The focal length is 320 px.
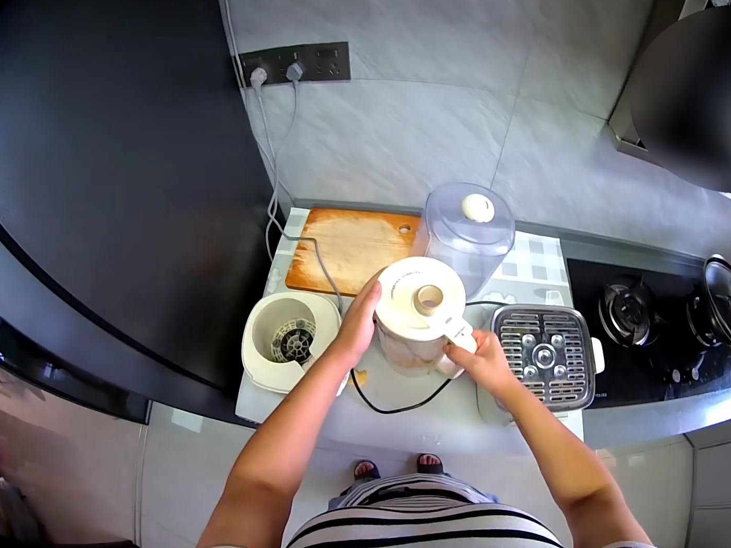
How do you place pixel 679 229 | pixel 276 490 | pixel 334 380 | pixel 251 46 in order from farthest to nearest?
pixel 679 229, pixel 251 46, pixel 334 380, pixel 276 490

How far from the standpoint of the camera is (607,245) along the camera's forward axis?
2.554 feet

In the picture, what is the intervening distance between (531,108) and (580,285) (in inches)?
19.50

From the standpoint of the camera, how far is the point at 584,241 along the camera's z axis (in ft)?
2.649

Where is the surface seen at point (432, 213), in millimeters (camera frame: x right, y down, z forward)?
(133, -122, 624)

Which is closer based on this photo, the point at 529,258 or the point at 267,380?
the point at 267,380

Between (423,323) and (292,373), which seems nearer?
(423,323)

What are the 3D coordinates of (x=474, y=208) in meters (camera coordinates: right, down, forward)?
(0.205, -0.126, 0.577)

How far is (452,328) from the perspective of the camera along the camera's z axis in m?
0.425

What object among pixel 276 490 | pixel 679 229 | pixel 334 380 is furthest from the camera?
pixel 679 229

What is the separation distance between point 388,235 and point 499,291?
320 millimetres

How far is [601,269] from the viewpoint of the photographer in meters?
0.717

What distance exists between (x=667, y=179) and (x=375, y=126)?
79.7 cm

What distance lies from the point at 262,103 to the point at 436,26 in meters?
0.397

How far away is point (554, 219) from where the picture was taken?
2.543 ft

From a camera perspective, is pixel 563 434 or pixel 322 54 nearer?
pixel 563 434

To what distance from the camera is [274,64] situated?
542 mm

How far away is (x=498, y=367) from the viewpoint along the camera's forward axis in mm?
393

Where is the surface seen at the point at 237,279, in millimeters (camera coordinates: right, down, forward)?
(-332, 14, 783)

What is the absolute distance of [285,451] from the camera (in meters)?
0.315

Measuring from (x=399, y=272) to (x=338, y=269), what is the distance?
34.7 cm

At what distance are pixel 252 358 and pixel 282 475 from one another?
0.282 meters

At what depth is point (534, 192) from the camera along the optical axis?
2.383 feet
